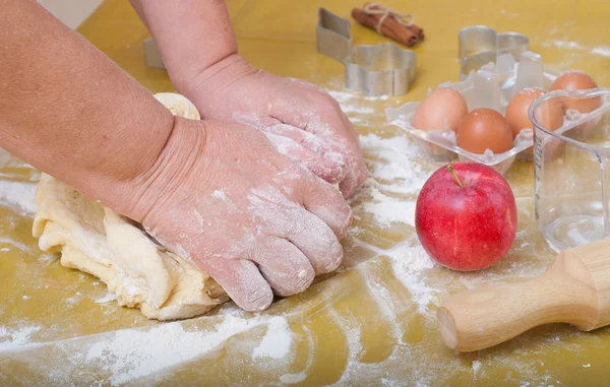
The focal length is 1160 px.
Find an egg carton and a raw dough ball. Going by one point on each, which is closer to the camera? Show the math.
Egg carton: at (483, 95), depth ≈ 98.2 cm
Raw dough ball: at (123, 250), depth ≈ 80.8 cm
Compare the depths: 80.8 < 98.2
Closer: raw dough ball
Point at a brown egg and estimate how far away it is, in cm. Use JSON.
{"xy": [543, 112], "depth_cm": 86.4}
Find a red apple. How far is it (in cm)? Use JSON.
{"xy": [466, 216], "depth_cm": 78.9}
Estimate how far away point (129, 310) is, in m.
0.808
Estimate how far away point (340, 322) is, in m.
0.782
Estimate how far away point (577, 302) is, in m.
0.731
